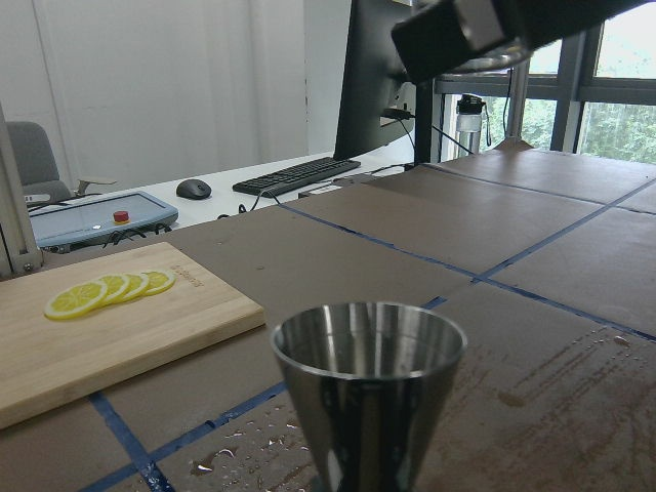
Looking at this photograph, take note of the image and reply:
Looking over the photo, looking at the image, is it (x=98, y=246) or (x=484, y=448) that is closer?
(x=484, y=448)

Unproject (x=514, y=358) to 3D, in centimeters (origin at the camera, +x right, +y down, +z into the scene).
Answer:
(15.7, 9.3, 40.4)

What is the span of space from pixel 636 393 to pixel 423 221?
412 mm

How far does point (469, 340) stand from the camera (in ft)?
1.41

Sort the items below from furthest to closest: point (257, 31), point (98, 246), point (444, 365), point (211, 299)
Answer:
point (257, 31)
point (98, 246)
point (211, 299)
point (444, 365)

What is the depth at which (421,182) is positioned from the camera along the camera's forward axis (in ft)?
3.12

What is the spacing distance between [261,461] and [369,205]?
1.851 ft

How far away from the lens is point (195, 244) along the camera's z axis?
659 mm

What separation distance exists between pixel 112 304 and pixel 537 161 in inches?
39.66

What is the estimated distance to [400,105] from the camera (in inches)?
46.72

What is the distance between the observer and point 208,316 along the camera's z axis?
0.44 metres

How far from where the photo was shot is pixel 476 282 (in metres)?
0.54

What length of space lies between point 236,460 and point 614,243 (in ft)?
1.89

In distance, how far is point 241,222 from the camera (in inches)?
29.12

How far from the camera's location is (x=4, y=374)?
1.197 ft

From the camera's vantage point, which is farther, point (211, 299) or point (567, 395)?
point (211, 299)

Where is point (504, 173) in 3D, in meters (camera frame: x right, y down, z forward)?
(0.375, -0.160, 1.016)

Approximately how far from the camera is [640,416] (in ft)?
1.10

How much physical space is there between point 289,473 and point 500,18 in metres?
0.27

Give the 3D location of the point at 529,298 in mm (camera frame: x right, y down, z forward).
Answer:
(211, 53, 502)

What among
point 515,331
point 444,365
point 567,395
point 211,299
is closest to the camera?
point 444,365

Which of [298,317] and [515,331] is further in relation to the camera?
[515,331]

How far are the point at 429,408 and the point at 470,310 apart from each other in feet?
1.29
